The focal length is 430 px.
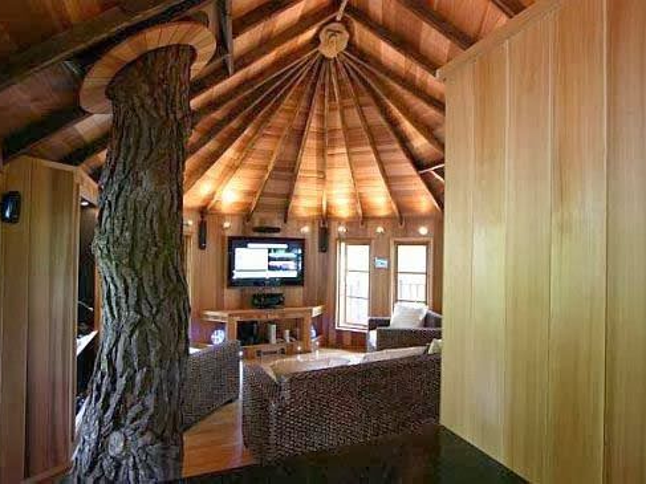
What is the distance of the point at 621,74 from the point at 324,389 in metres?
2.90

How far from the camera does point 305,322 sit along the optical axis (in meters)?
7.05

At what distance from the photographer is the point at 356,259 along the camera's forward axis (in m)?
7.54

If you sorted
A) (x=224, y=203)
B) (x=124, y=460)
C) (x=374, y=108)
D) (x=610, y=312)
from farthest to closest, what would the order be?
(x=224, y=203) > (x=374, y=108) > (x=124, y=460) > (x=610, y=312)

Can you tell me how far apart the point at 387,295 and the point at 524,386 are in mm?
6363

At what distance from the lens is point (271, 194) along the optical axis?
6.88 metres

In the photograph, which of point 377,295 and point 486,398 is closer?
point 486,398

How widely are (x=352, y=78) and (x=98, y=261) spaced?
12.3 ft

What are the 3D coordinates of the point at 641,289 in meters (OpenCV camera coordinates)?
(0.48, 0.07, 0.64)

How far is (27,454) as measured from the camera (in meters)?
2.95

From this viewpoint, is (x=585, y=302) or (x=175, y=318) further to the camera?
(x=175, y=318)

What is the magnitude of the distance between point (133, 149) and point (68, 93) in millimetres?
706

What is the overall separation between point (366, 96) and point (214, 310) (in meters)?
3.95

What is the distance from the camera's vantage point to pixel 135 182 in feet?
6.81

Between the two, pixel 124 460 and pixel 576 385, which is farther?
pixel 124 460

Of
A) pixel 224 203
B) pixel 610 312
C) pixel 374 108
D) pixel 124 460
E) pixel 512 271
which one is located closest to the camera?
pixel 610 312

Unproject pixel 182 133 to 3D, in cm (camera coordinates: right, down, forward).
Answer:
(-74, -57, 224)

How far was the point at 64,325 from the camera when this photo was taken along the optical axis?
314 cm

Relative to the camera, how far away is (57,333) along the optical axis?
3.10 meters

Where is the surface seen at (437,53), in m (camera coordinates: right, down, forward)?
(0.98, -1.63, 3.68)

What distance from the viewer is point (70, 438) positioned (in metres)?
3.28

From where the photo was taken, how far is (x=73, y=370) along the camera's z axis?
3.26 metres

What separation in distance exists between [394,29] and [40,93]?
9.12ft
